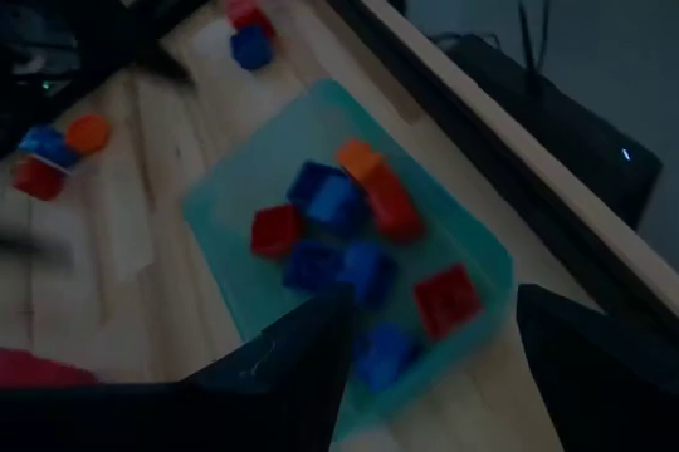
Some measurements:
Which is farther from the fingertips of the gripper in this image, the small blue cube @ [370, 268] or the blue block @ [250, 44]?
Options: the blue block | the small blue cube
the blue block

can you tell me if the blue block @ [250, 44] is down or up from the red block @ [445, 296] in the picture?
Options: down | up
up

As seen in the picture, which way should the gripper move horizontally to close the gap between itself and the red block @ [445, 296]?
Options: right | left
right

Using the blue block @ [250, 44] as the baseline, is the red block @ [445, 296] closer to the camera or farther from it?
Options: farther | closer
closer

